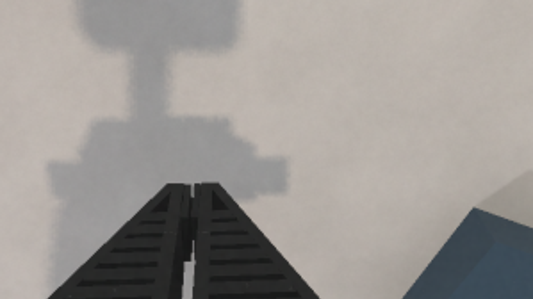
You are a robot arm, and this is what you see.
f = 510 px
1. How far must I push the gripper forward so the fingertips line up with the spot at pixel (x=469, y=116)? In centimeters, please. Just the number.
9.2
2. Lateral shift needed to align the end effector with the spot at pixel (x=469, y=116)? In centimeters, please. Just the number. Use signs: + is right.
12.2
